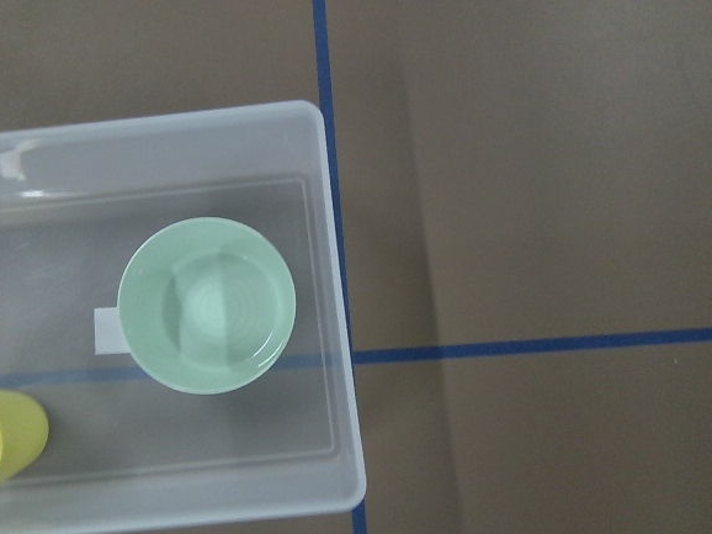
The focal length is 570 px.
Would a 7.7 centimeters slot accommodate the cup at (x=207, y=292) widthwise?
no
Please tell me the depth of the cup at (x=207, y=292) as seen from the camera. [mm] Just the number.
431
